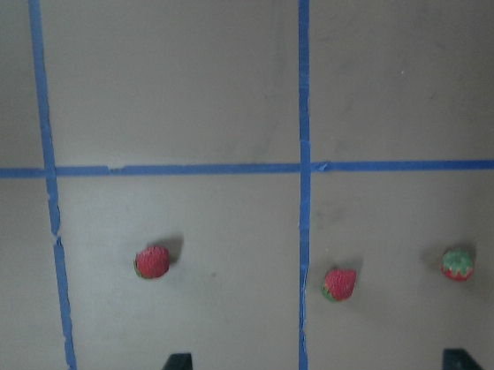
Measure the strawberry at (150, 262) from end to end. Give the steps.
Real size ≈ 3.1 cm
Endpoints: (134, 262), (169, 262)
Apparent size = 169 - 134 = 35 px
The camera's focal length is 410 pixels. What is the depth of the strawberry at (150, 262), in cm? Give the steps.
Depth = focal length · real size / apparent size = 410 · 3.1 / 35 = 36.3 cm
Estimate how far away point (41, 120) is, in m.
0.380
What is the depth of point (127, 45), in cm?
37.1
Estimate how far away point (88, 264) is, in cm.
41.1
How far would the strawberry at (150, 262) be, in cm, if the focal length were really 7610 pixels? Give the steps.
Depth = focal length · real size / apparent size = 7610 · 3.1 / 35 = 674.0 cm
